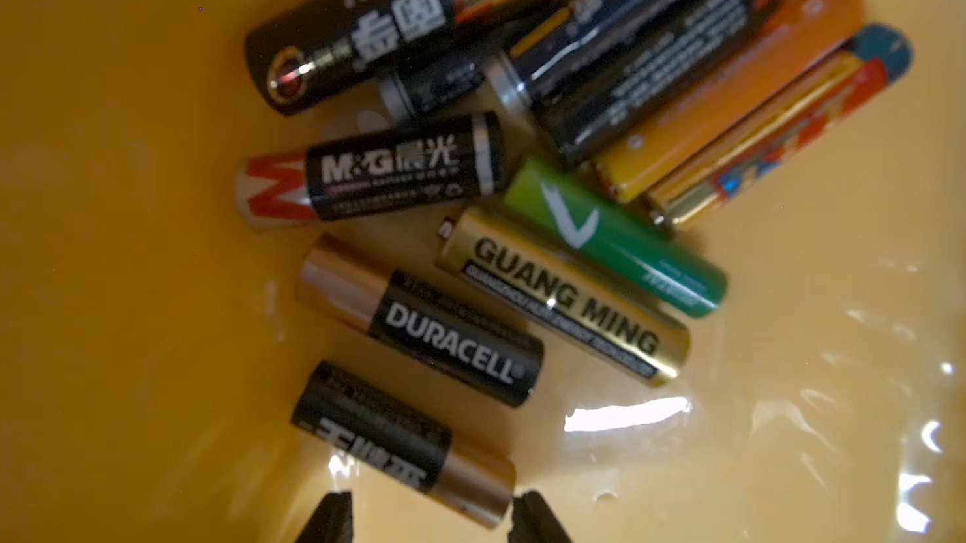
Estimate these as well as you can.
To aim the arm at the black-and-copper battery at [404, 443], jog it 0.6 cm left and 1.7 cm up.
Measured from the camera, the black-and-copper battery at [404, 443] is 8.9 cm away.
